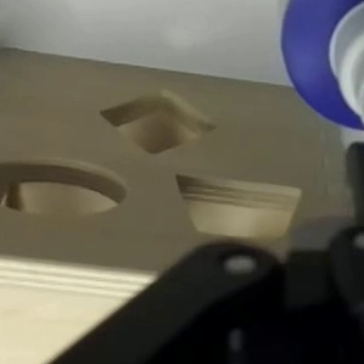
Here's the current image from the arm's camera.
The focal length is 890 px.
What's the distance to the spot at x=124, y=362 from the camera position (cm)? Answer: 10.3 cm
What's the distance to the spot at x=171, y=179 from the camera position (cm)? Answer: 29.4 cm
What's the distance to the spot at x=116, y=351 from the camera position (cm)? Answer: 10.5 cm
